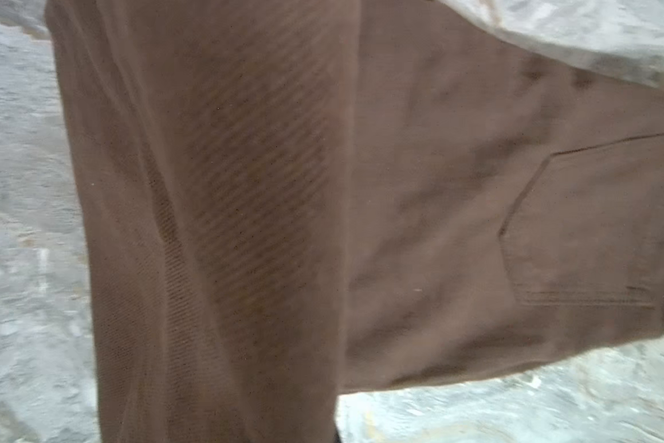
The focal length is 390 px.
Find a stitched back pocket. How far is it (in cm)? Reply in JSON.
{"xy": [598, 214], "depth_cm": 29.3}
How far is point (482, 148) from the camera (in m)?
0.267
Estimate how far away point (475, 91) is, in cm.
26.1
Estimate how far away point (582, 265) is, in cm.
30.0
